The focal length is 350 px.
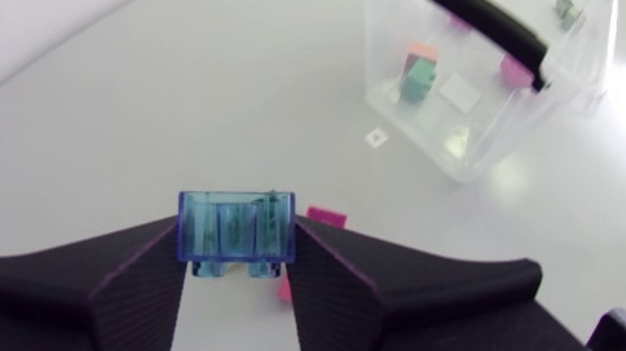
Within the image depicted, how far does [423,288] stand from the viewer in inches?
1.91

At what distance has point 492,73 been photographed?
0.202 meters

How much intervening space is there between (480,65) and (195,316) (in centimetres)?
27.6

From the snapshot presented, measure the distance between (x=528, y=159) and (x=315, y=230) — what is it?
1.078 feet

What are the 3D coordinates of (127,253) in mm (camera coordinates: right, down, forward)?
(-34, 16, 59)

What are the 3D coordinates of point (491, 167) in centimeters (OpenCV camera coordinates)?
(17.8, -0.3, 31.6)

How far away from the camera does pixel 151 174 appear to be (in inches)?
11.78

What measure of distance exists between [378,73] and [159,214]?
0.234m

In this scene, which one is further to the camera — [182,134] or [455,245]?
[182,134]

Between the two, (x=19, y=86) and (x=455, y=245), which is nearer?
(x=455, y=245)

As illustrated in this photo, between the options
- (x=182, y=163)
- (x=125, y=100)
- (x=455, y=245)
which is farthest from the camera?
(x=125, y=100)

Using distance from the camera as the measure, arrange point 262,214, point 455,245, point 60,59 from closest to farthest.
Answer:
point 262,214, point 455,245, point 60,59

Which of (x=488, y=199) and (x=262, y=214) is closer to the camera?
(x=262, y=214)

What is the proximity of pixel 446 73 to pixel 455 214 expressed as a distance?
0.125 meters

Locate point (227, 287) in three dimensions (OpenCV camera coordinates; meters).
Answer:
(-0.064, 0.090, 0.263)

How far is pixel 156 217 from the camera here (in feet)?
0.929

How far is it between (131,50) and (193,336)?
0.335m

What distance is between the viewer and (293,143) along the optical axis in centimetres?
32.0

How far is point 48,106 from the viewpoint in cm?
32.6

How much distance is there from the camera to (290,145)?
31.9 centimetres

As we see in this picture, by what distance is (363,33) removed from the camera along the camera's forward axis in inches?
15.09

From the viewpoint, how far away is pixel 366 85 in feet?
1.092

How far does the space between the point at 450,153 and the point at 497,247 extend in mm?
98
